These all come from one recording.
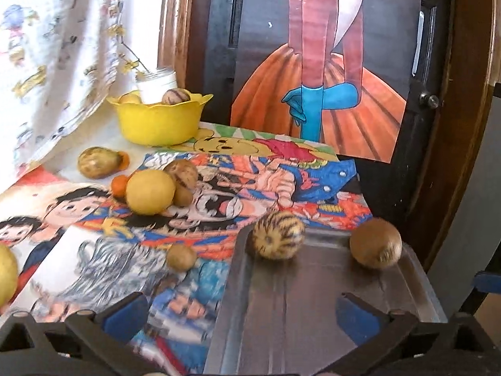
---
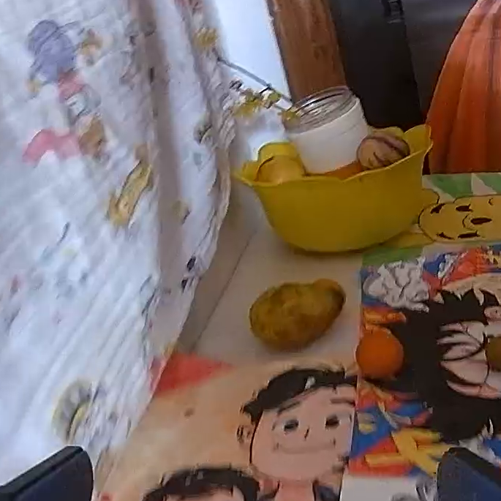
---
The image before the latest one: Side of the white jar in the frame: left.
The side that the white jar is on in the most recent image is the right.
